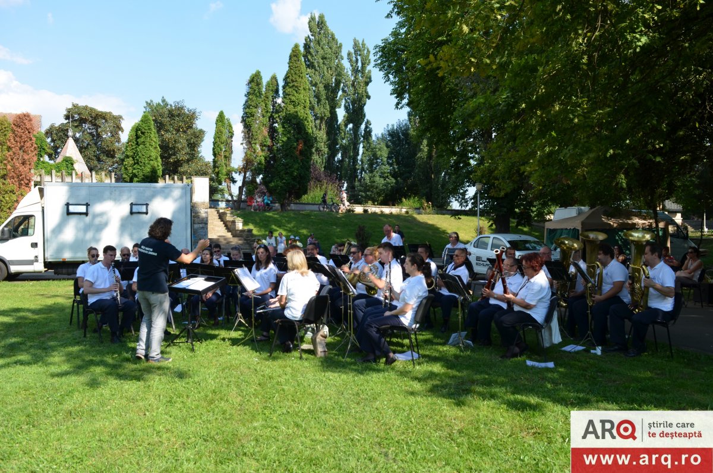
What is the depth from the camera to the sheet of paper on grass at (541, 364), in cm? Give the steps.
Opposite edges: (525, 363), (554, 365)
True size across the view ~ 36.3 cm
Size in pixels = sqrt((554 - 525)**2 + (365 - 363)**2) = 29 px
Focal length ~ 540 px
Depth = focal length * true size / size in pixels = 540 * 36.3 / 29 = 675.9 cm
